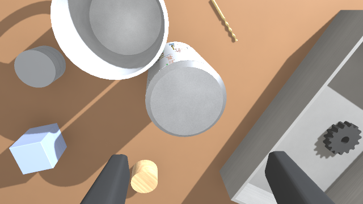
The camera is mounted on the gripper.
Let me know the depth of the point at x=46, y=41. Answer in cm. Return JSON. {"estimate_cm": 27}
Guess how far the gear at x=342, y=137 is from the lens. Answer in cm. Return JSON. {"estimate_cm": 35}
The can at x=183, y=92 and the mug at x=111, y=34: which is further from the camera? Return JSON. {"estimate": "mug"}
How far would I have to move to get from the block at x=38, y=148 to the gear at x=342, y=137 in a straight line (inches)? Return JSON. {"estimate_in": 16}
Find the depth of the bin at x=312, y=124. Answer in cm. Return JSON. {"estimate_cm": 35}
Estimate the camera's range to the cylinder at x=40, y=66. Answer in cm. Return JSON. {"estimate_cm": 25}
